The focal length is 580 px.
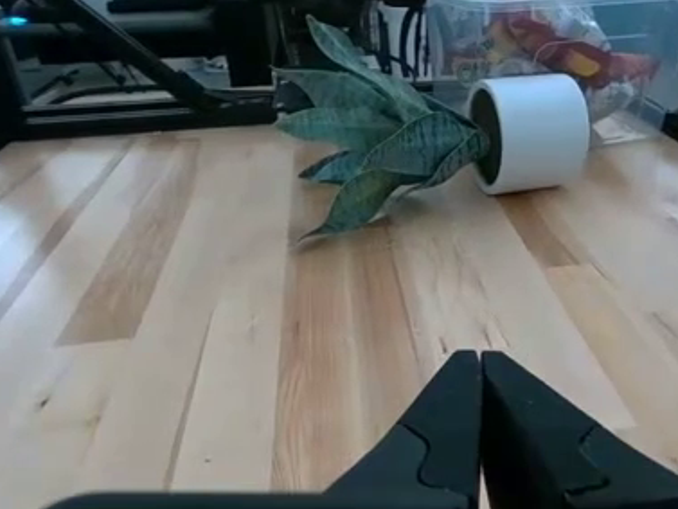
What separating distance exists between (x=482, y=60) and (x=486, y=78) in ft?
0.057

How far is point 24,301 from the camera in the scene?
428mm

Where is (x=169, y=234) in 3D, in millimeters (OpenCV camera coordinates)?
(-133, -15, 494)

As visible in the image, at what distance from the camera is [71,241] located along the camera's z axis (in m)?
0.499

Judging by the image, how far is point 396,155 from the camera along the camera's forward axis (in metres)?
0.468

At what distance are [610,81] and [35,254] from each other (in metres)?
0.536

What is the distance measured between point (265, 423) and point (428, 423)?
9.59 inches

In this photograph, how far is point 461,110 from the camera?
611 millimetres

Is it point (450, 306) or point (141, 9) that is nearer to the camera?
point (450, 306)

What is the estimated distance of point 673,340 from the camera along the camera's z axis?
12.63 inches

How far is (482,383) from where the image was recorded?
3.44 inches

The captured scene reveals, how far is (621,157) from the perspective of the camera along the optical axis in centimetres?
55.9

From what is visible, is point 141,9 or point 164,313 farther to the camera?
point 141,9

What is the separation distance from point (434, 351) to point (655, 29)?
0.430 meters

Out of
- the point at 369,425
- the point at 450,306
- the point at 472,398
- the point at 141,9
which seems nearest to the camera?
the point at 472,398

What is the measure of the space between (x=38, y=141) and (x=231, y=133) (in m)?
0.229

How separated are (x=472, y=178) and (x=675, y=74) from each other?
26.4 cm

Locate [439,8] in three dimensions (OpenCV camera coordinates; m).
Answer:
(0.103, -0.249, 0.591)

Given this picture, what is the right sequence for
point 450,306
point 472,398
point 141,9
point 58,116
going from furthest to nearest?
1. point 141,9
2. point 58,116
3. point 450,306
4. point 472,398

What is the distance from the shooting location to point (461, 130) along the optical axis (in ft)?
1.615

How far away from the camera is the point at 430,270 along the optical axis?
1.352 ft

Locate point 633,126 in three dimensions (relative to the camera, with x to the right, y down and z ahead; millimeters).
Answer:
(317, -138, 595)

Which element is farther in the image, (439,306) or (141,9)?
(141,9)
